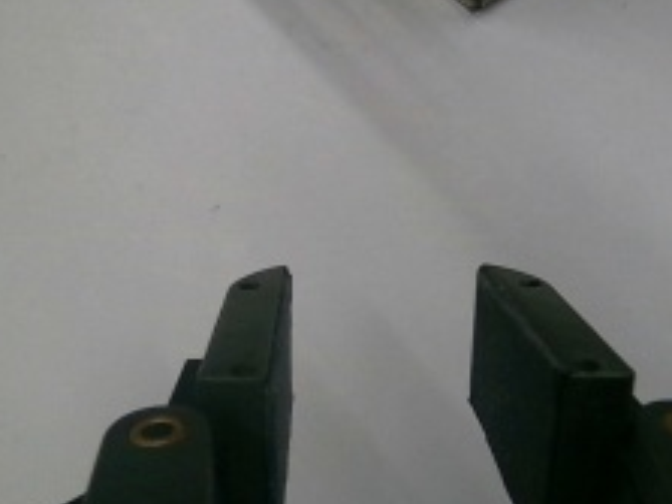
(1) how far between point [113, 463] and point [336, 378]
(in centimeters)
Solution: 9.6
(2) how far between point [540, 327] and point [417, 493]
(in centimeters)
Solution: 7.8
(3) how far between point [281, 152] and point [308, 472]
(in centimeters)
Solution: 8.5
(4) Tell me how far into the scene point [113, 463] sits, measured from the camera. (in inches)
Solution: 2.5
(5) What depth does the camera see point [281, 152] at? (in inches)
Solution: 7.1
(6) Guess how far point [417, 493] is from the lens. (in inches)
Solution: 5.7
